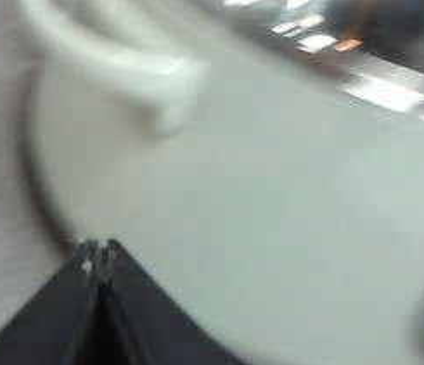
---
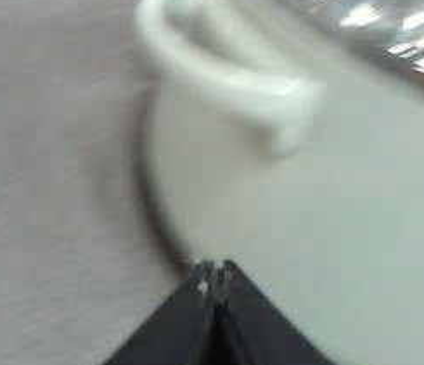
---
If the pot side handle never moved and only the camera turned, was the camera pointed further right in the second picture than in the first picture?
no
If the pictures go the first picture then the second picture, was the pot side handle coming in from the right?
no
